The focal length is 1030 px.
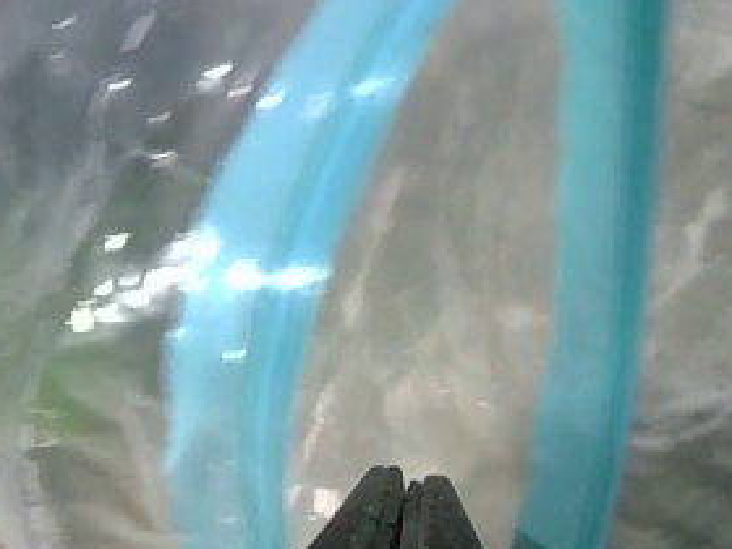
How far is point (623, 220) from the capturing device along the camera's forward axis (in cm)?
14.1

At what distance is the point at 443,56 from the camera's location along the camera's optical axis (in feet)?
0.534

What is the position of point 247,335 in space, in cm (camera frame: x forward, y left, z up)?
(19.8, 2.2, -1.2)

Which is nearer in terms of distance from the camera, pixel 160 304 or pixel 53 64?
pixel 160 304

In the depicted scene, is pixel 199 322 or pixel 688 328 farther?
pixel 199 322

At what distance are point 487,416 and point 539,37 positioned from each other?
5.7 centimetres

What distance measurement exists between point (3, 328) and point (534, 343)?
4.84 inches

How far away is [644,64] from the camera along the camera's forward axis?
13.8cm

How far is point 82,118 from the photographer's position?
226 millimetres

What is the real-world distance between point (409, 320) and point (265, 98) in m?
0.052

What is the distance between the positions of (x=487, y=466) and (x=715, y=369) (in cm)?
4.3

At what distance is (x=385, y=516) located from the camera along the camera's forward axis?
12.0cm

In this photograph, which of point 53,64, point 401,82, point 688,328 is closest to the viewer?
point 688,328

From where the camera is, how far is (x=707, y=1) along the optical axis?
0.131 meters

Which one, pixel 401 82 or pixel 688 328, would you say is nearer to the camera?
pixel 688 328

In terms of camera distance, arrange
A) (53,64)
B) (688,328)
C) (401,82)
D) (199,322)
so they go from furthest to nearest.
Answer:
(53,64) > (199,322) > (401,82) > (688,328)

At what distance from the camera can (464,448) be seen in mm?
164

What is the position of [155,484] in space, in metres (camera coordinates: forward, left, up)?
(0.213, 0.043, -0.044)

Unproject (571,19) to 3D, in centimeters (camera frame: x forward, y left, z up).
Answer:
(14.6, -2.9, 3.6)

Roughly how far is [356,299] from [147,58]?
0.073 meters

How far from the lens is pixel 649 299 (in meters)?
0.138

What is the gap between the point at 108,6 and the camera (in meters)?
0.224

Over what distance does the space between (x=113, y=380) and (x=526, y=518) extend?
98 mm
